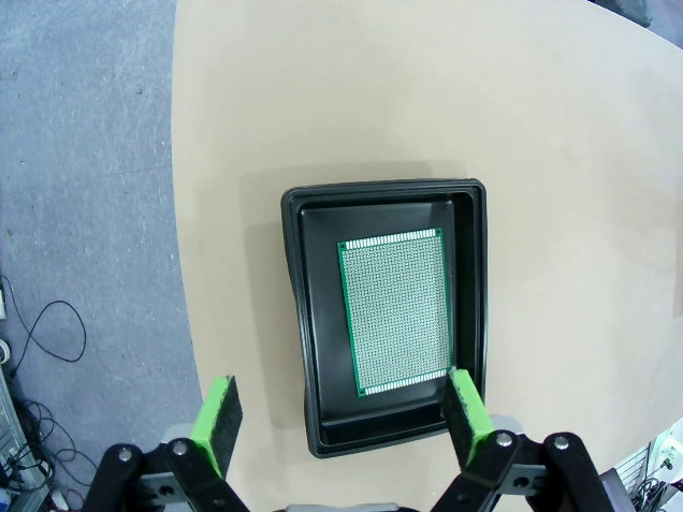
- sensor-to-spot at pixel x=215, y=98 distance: 24.0 cm.
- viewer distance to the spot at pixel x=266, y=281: 26.2 cm.
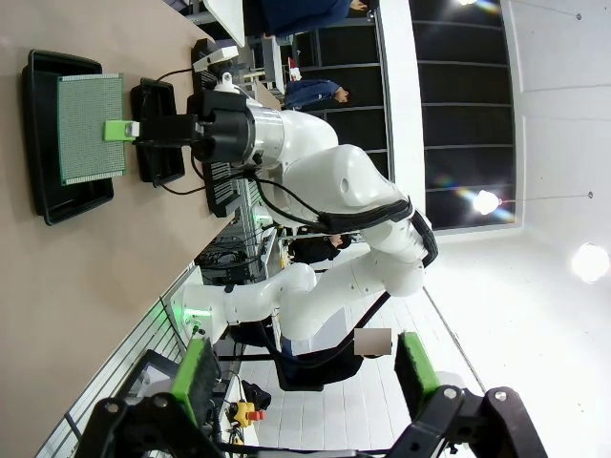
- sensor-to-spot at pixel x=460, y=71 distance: 501.8 cm.
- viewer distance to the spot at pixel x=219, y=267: 226.5 cm.
